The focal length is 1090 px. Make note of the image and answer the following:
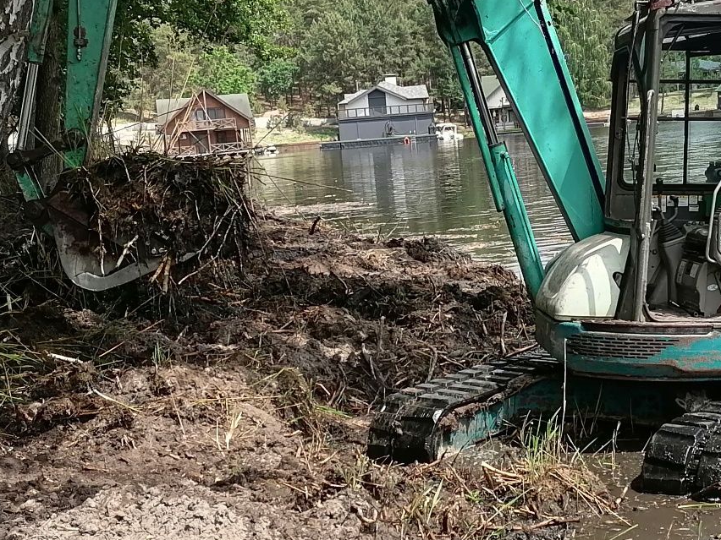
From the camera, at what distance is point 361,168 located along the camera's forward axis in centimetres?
4668

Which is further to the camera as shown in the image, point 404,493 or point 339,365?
point 339,365

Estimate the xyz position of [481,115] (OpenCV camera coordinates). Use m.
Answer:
(0.74, -0.93, 6.52)

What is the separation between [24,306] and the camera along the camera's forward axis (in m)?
7.07

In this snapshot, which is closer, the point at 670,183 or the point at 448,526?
the point at 448,526

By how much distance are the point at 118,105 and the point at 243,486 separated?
26.7 ft

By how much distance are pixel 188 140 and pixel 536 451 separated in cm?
369

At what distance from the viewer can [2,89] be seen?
714cm

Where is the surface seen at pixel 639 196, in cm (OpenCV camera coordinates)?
(166, -44, 635)

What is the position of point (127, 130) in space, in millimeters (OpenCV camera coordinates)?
(-2337, -1411, 11258)

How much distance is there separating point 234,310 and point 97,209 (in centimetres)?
154

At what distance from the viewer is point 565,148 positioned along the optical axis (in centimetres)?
691

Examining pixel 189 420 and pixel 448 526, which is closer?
pixel 448 526

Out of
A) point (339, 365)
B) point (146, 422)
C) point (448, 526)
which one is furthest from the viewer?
point (339, 365)

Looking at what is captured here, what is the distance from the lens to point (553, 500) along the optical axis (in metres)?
5.63

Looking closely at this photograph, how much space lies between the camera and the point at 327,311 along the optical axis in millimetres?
8689

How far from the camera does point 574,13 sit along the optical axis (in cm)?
973

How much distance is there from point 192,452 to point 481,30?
3.06 m

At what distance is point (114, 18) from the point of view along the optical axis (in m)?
6.71

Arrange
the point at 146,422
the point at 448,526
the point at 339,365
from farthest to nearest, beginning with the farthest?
the point at 339,365 → the point at 146,422 → the point at 448,526

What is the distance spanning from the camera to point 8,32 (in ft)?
23.1

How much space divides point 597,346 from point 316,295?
3.56m

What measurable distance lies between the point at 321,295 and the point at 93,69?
10.9 ft
